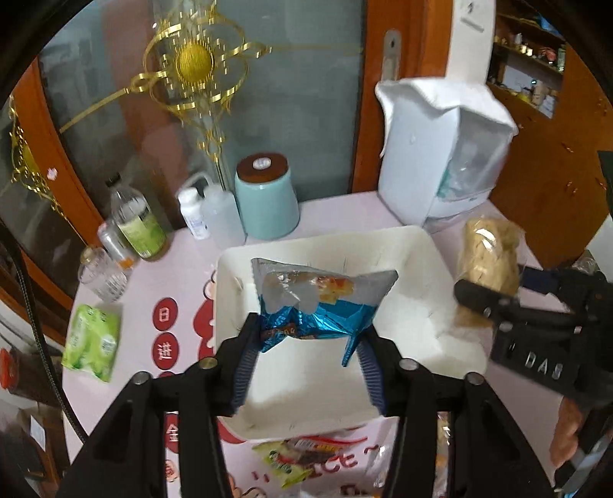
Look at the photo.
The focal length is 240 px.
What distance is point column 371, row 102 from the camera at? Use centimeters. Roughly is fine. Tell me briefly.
From the viewpoint of this photo, point column 371, row 102 is 37 cm away.
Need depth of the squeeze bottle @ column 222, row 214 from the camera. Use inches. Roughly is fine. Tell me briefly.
The squeeze bottle @ column 222, row 214 appears at a camera distance of 14 in.
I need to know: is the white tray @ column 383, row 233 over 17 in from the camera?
Nope.
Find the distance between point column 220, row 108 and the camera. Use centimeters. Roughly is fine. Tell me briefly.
Seen from the camera, point column 220, row 108 lies at a depth of 32 cm.
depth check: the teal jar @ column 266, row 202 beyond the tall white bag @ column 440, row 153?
Yep.
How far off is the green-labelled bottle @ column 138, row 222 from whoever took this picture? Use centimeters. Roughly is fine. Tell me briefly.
From the lens, the green-labelled bottle @ column 138, row 222 is about 33 cm away.
